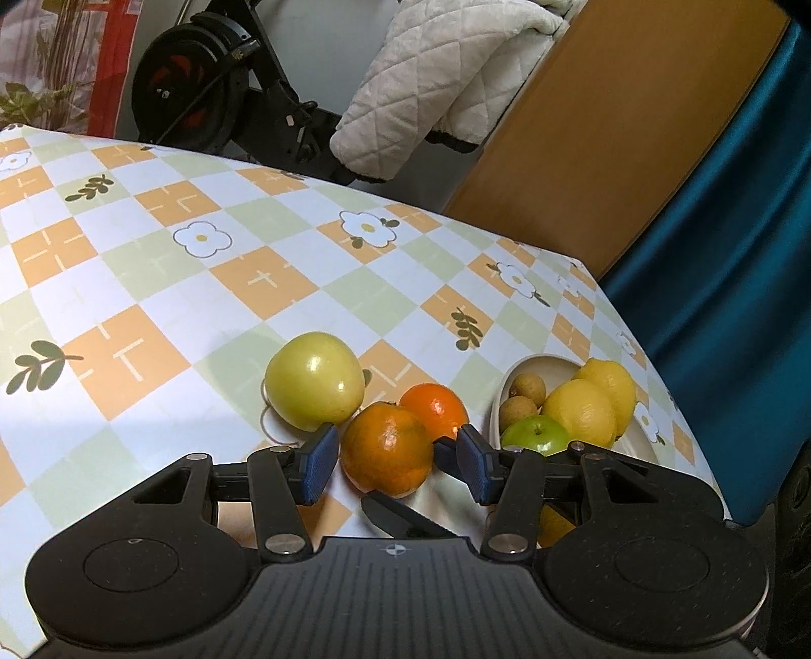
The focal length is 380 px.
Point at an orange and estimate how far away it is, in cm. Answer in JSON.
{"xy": [386, 449], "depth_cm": 16.1}
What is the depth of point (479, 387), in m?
0.27
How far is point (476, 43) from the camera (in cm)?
52.6
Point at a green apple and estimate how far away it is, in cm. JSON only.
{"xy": [314, 378], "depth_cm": 16.4}
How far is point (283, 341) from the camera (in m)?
0.22
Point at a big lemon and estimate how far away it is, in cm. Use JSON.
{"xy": [609, 376], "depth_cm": 26.4}
